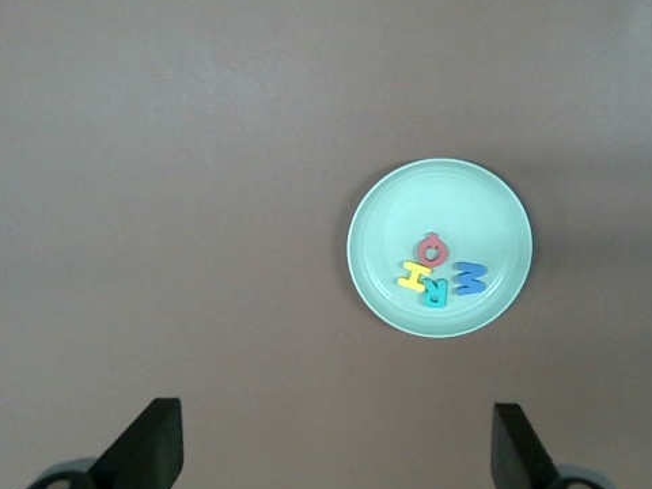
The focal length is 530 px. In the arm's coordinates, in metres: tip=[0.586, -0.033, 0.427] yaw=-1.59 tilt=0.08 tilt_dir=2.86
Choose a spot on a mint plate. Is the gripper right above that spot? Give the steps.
Mint plate: at (382, 239)
Spot straight below the gripper: (371, 223)
Gap right in the picture ≈ 0.011 m
Gap up in the picture ≈ -0.019 m
Picture right, in the arm's axes = (cos(yaw), sin(yaw)) = (cos(-1.59), sin(-1.59)) = (-0.019, -1.000)
Picture up, in the arm's axes = (-sin(yaw), cos(yaw)) = (1.000, -0.019)
Move = gap right * picture right + gap up * picture up = 0.011 * (-0.019, -1.000) + (-0.019) * (1.000, -0.019) = (-0.019, -0.011) m
Goal = tip + move = (0.586, -0.033) + (-0.019, -0.011) = (0.567, -0.044) m
Length of the move = sqrt((-0.019)^2 + (-0.011)^2) = 0.022 m
Lined up (within 0.02 m)? 0.022 >= 0.02, so no
